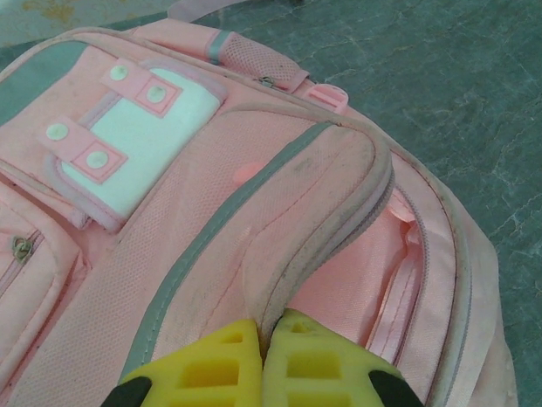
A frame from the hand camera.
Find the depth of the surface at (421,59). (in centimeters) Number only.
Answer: 36.7
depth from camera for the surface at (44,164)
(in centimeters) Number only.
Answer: 22.1
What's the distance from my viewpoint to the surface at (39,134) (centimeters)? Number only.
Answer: 22.9
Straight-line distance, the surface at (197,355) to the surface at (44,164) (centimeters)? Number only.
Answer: 20.8
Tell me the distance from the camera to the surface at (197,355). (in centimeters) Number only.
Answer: 7.1
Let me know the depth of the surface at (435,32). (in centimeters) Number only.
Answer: 38.1
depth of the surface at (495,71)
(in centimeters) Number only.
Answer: 35.9
